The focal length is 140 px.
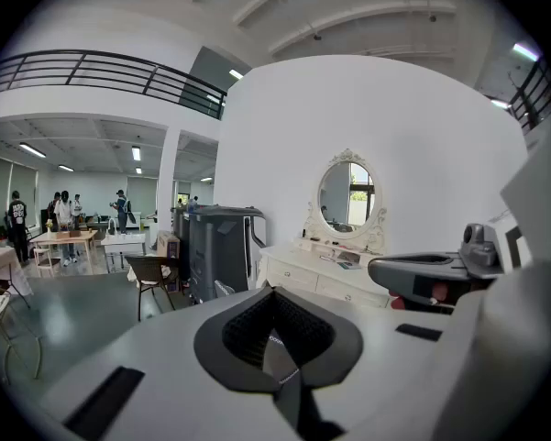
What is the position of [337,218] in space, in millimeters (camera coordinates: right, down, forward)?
(514, -16, 1087)

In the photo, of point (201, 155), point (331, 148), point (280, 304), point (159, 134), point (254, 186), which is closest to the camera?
point (280, 304)

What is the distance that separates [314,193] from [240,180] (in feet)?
3.734

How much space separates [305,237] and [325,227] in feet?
0.639

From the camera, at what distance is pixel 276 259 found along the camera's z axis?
0.933m

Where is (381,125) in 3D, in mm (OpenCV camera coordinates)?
(829, -744, 800)

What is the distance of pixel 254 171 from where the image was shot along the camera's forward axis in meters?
1.700

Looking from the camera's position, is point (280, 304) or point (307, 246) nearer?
point (280, 304)

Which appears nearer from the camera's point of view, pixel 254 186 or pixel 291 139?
pixel 291 139

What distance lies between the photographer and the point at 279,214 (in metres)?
1.456

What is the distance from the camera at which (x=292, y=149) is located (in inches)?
52.46

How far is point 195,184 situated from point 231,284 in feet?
16.634

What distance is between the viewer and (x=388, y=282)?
0.373 feet

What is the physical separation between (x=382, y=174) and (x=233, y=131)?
2.248 meters

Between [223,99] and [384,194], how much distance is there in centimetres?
348.1

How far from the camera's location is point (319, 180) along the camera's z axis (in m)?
1.154

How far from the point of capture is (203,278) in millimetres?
969

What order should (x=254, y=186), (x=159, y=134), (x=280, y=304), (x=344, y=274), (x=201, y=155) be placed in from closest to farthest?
(x=280, y=304) → (x=344, y=274) → (x=254, y=186) → (x=159, y=134) → (x=201, y=155)

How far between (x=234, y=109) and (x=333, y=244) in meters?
2.724

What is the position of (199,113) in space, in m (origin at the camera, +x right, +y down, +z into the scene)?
(-1.360, -1.951, 1.940)

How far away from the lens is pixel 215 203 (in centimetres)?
237.6

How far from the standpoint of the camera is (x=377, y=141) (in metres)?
0.840

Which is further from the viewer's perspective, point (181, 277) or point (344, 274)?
point (181, 277)
